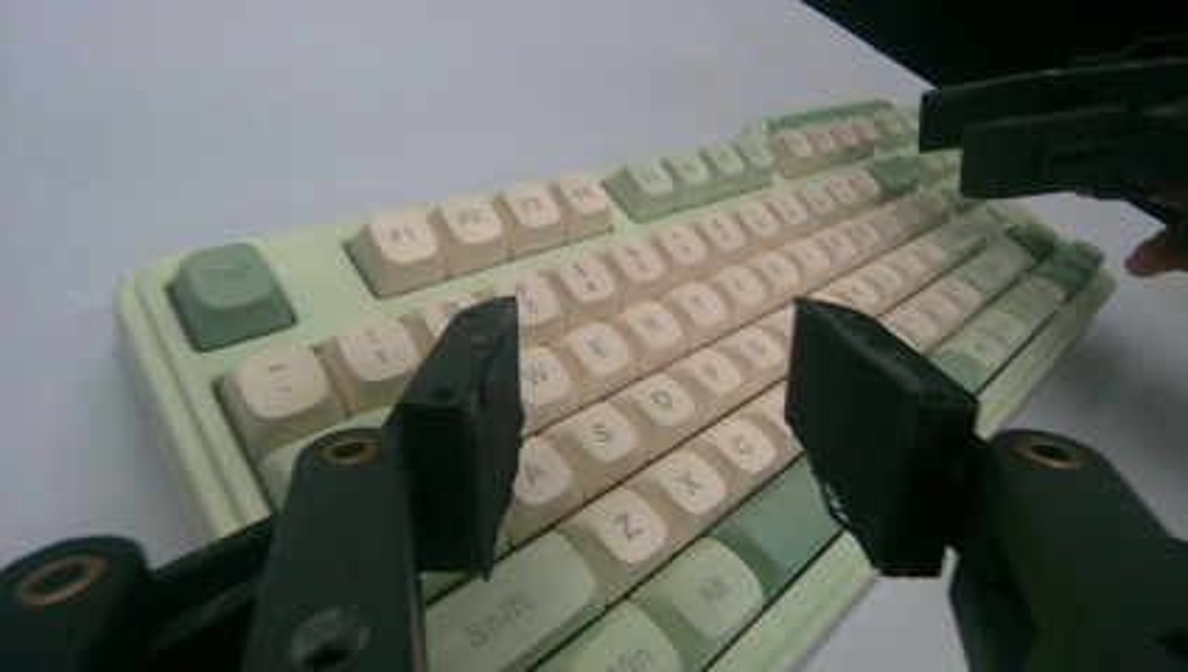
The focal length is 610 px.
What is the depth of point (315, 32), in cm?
27.1
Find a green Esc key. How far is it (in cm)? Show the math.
Position in the image: (233, 306)
Endpoints: (213, 249), (243, 339)
Size in the image = √((243 − 213)² + (339 − 249)²) = 95 px
True size ≈ 1.9 cm
Depth = focal length × true size / size in the image = 610 × 1.9 / 95 = 12.2 cm
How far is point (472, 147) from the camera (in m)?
0.25
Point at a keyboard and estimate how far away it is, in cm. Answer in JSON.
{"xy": [682, 567], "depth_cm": 11.8}
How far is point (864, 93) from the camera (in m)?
0.43
